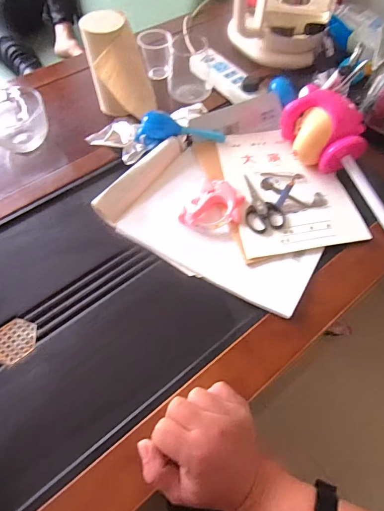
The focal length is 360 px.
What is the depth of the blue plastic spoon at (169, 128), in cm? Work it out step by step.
Edges: (135, 141), (224, 134)
Real span across the view ≈ 15.6 cm
Apparent span = √((224 - 135)² + (141 - 134)²) = 89 px
Depth = focal length · real span / apparent span = 360 · 15.6 / 89 = 63.1 cm
